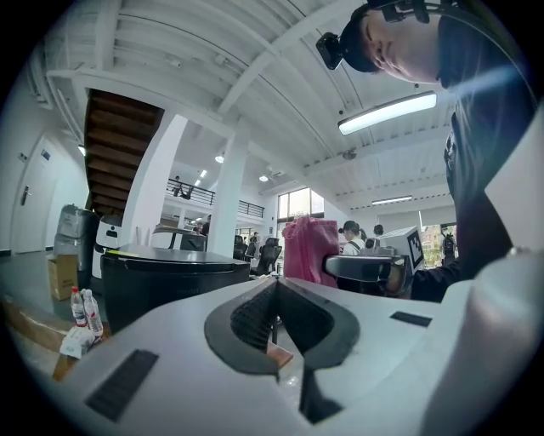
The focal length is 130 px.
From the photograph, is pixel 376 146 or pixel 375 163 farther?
pixel 375 163

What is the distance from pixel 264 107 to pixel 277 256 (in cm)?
250.6

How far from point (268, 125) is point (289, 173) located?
0.98m

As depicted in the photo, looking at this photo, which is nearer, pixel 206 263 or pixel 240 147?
pixel 206 263

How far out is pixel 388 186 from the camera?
2735 mm

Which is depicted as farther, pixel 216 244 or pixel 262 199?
pixel 262 199

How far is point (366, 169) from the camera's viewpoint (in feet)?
7.70

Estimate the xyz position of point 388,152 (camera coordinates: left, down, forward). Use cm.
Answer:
(-174.8, -97.0, 148.3)

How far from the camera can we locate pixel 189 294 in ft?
0.88

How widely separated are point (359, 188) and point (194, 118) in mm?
3924

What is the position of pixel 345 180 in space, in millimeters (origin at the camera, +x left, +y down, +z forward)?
(-1770, -847, 2933)

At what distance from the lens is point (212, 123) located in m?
1.31

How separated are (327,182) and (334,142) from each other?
140.8 cm

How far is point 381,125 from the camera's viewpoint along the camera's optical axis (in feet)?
4.15

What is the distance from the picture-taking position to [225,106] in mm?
1150

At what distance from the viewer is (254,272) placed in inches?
93.49

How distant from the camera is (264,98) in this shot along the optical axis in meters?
1.22
